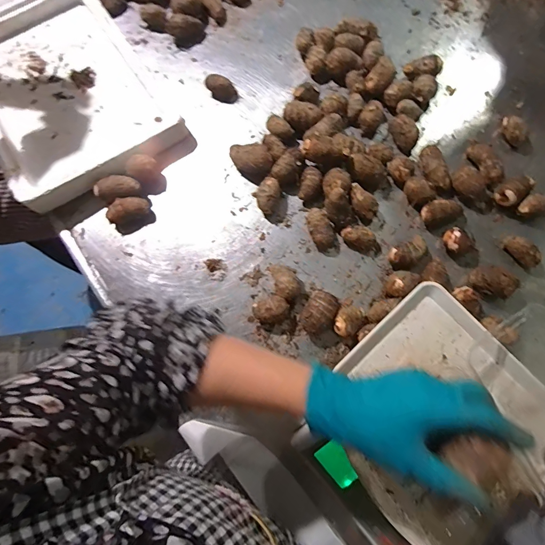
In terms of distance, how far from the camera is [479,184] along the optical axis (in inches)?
21.34

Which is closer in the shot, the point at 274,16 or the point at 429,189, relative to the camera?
the point at 429,189

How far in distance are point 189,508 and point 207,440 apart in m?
0.26

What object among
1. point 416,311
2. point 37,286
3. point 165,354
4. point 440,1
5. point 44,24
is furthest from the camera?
point 37,286

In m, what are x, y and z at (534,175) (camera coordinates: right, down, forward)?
(0.476, -0.176, 0.583)

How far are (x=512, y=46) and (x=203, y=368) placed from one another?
822 mm

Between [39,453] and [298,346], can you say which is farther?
[298,346]

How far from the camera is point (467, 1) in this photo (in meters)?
0.67

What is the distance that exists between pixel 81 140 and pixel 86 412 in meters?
0.57

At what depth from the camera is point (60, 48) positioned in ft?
2.39

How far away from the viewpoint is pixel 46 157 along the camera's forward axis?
657 mm

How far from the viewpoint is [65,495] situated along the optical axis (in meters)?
0.22

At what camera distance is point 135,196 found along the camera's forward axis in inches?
24.58

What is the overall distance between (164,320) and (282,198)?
0.34 m

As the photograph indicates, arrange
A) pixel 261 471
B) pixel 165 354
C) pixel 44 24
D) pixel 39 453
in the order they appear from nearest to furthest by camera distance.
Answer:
pixel 39 453 < pixel 165 354 < pixel 261 471 < pixel 44 24

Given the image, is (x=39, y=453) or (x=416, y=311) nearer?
(x=39, y=453)

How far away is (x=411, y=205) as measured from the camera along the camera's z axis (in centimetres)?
58.3

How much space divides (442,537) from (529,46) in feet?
2.78

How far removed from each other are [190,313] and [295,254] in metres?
0.24

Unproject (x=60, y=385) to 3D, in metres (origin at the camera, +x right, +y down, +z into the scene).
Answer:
(-0.147, 0.078, 0.273)

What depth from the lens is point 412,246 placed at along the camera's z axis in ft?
1.78

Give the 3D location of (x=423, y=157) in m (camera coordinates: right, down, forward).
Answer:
(0.263, -0.200, 0.577)

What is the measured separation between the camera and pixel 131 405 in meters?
0.31
